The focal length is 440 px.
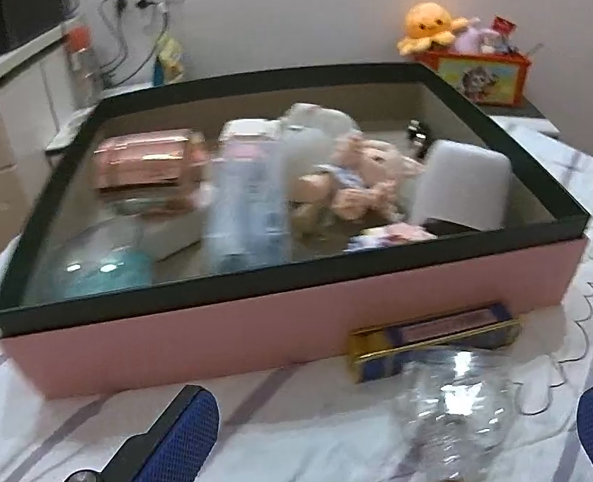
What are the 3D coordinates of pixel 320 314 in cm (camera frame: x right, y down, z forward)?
(0.9, 2.9, 17.4)

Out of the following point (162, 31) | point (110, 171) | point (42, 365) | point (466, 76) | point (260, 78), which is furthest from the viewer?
point (162, 31)

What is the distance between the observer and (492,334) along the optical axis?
0.593ft

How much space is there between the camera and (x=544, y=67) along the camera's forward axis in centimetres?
127.1

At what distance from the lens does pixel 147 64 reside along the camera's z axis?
1.311m

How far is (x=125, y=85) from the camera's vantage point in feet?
4.393

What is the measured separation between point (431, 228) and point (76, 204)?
0.739 feet

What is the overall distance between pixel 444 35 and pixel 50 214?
114.1cm

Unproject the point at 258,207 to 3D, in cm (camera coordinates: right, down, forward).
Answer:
(-1.6, -1.4, 18.6)

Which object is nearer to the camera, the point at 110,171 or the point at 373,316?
the point at 373,316

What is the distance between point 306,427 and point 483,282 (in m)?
0.100

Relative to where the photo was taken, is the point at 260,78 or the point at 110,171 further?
the point at 260,78

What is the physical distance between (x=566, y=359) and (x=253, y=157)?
18.3 cm

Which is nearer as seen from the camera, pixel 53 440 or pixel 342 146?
pixel 53 440

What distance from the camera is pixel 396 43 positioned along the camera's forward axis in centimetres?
127.0

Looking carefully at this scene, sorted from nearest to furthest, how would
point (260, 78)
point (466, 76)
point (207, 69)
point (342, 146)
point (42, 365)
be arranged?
1. point (42, 365)
2. point (342, 146)
3. point (260, 78)
4. point (466, 76)
5. point (207, 69)

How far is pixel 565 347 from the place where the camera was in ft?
0.590

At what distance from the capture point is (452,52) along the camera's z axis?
1093mm

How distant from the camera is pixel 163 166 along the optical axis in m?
0.214

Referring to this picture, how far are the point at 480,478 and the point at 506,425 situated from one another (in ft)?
0.090

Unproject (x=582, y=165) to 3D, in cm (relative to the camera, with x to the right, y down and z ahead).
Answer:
(23.7, -6.8, 30.7)

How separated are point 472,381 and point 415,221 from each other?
10.1 centimetres

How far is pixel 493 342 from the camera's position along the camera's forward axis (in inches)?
7.23
